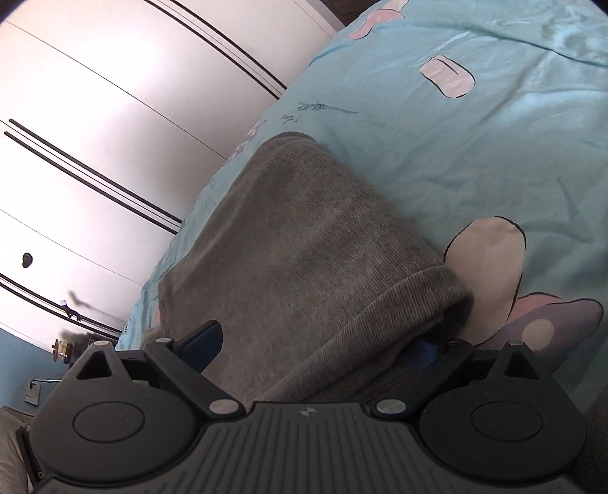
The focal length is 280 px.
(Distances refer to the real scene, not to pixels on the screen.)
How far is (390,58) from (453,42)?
0.089 m

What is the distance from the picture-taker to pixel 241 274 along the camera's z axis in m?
0.247

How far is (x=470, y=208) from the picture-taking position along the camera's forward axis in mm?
152

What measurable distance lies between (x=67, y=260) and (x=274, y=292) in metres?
1.591

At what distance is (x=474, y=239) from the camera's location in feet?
0.466

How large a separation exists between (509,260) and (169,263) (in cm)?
56.9

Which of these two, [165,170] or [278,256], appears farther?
[165,170]

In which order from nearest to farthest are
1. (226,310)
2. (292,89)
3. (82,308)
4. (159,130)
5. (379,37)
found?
(226,310), (379,37), (292,89), (159,130), (82,308)

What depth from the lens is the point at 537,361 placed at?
0.065 m

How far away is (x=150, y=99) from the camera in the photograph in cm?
97.7

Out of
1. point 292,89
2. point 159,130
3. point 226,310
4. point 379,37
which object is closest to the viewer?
point 226,310

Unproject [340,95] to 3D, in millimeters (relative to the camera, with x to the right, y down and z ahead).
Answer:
(40, -206, 313)

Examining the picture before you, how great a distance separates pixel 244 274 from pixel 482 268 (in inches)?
7.42

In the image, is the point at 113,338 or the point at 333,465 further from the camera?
the point at 113,338

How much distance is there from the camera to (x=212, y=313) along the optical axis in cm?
26.0

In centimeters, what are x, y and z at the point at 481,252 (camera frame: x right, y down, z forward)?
(9.6, -0.4, 13.6)

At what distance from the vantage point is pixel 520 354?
7.0 centimetres

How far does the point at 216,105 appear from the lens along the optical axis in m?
1.109

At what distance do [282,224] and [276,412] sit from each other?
18.7cm

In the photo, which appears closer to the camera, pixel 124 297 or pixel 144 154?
pixel 144 154

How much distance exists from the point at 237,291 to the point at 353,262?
122 millimetres

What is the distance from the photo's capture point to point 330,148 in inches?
10.98

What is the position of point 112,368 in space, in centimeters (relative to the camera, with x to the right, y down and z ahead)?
(-5.8, 3.2, 6.4)
